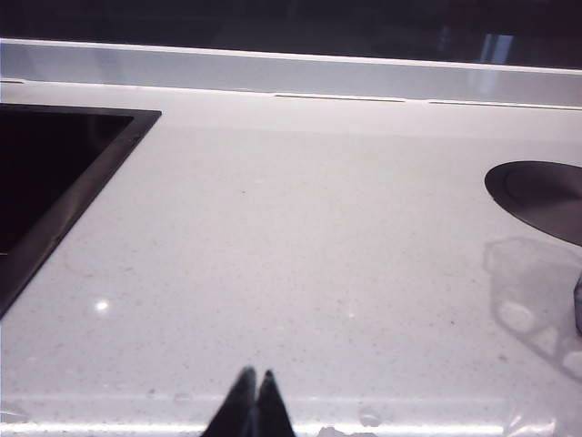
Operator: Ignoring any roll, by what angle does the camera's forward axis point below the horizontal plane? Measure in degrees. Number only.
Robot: 32
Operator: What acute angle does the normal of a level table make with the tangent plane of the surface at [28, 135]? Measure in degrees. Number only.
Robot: 90
